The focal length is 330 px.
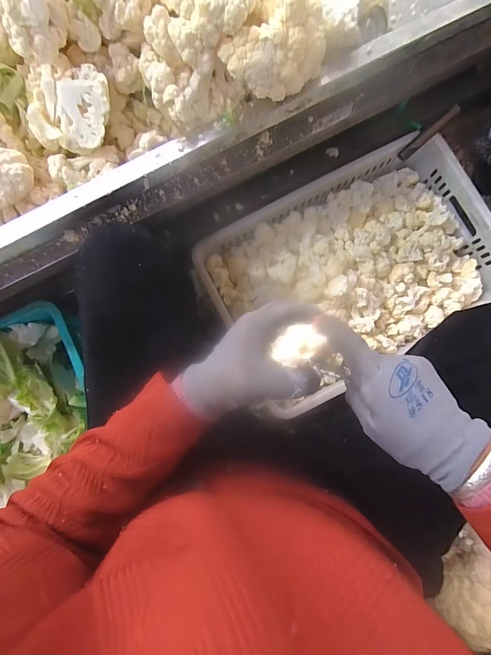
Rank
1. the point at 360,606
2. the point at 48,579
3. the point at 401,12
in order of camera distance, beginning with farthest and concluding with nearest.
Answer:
the point at 401,12 → the point at 48,579 → the point at 360,606

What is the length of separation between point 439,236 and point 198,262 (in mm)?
452

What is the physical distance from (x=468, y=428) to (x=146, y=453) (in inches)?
10.47

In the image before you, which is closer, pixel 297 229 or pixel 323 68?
pixel 323 68

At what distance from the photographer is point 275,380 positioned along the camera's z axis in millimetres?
274

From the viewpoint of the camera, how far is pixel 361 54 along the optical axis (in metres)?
0.43

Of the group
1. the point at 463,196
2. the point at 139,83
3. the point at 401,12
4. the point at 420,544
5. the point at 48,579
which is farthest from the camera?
the point at 463,196

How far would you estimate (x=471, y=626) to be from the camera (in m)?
0.45

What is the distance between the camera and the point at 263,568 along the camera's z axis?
0.17 m

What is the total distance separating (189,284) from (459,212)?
55.3 cm

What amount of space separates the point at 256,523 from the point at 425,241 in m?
0.61

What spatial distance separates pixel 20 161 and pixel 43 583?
1.478 ft

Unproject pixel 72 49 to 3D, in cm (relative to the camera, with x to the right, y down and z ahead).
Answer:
(-21.9, -35.2, 41.4)

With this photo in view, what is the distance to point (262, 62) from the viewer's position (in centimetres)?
36.8

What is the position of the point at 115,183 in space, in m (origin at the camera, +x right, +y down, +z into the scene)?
(-0.165, -0.183, 0.416)

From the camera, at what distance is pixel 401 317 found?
0.60 metres

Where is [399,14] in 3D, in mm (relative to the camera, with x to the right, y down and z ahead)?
(246, -500, 522)

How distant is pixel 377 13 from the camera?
1.515 feet

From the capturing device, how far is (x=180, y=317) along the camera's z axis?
0.68 meters

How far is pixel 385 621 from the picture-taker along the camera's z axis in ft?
0.51

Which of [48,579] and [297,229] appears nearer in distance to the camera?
[48,579]

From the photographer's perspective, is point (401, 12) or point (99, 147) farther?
point (401, 12)

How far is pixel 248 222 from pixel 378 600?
0.57 m
